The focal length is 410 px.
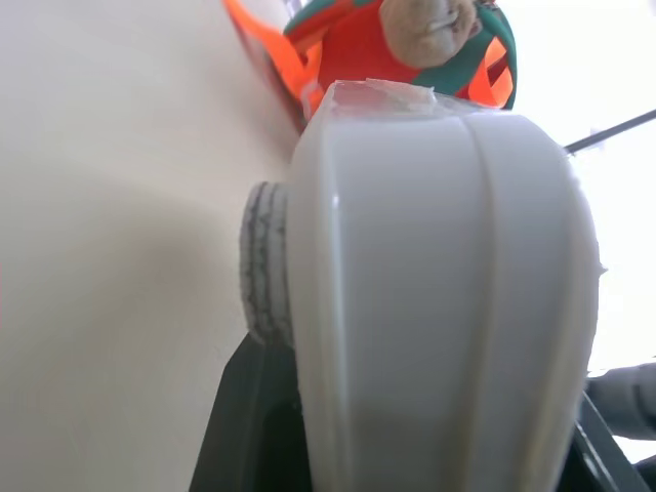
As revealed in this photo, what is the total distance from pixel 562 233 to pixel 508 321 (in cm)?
1.3

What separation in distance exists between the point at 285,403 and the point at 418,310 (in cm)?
2.5

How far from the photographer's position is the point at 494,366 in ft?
0.172

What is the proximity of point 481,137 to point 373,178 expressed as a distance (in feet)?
0.059

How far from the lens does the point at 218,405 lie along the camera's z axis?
0.063 m

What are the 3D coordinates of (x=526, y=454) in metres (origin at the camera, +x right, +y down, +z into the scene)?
(0.027, 0.028, 0.055)

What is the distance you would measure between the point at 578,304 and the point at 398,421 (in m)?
0.027

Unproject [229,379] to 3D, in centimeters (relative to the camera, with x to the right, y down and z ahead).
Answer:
(-1.6, 2.2, 6.6)

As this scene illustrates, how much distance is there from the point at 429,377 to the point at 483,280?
0.047 ft

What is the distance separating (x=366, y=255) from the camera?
0.051m

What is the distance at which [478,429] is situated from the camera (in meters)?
0.054

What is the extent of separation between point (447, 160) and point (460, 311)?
2.1 cm

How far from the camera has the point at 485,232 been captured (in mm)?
52

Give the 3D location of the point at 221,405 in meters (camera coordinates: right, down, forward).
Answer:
(-0.016, 0.025, 0.063)

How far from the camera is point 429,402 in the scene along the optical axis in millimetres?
53

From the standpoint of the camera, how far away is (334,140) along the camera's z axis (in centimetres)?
5.7

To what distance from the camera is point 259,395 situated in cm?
6.1

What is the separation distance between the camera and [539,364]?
5.2cm
